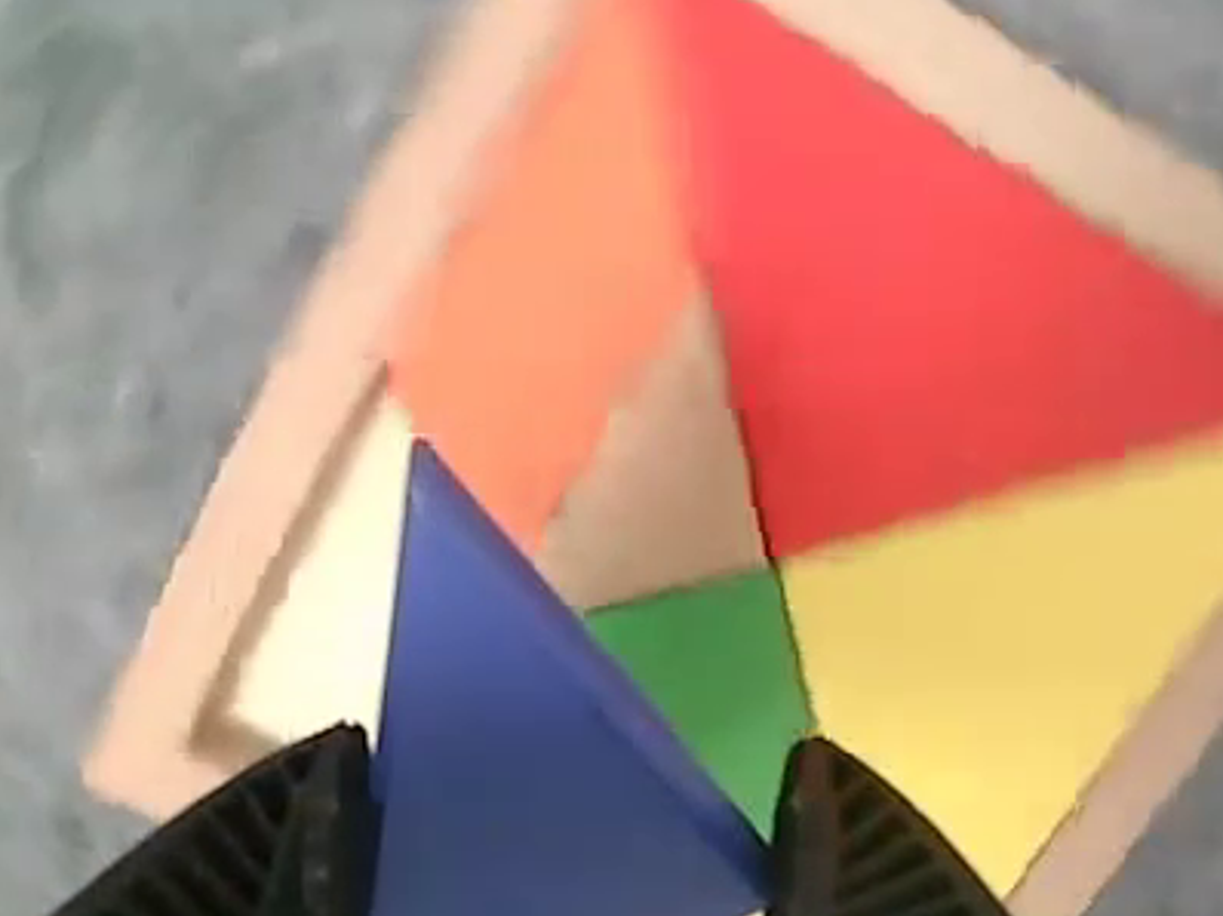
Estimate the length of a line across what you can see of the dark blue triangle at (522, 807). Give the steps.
Actual span ≈ 3.3 cm
Opposite edges: (372, 790), (754, 835)
Apparent span = √((754 − 372)² + (835 − 790)²) = 385 px
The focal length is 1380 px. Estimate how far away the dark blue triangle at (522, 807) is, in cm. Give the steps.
Distance = focal length × actual span ÷ apparent span = 1380 × 3.3 ÷ 385 = 11.8 cm
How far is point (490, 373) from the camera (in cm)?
15.3
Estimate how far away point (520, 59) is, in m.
0.143
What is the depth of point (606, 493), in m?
0.158
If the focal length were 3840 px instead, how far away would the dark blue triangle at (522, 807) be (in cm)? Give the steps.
Distance = focal length × actual span ÷ apparent span = 3840 × 3.3 ÷ 385 = 32.9 cm
